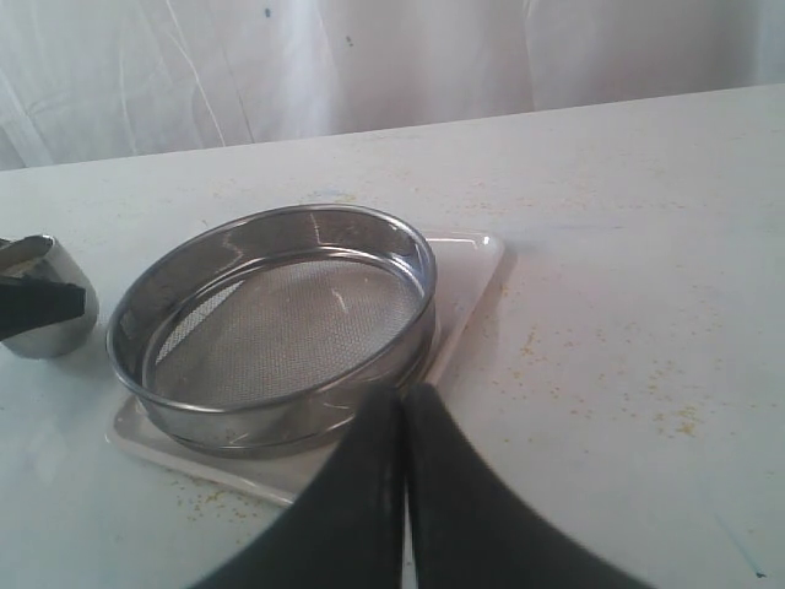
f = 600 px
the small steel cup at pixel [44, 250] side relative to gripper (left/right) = left
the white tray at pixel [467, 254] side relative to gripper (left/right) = right
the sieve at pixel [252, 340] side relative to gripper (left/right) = left
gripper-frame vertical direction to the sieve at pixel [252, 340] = down
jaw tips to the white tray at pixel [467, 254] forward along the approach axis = 34 cm
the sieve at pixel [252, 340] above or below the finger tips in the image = above
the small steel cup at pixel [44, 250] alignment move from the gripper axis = left: 24 cm, down: 7 cm
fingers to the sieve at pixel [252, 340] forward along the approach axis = 28 cm
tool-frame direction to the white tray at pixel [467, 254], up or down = down
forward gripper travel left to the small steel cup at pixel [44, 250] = 31 cm
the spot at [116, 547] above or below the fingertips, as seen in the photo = below
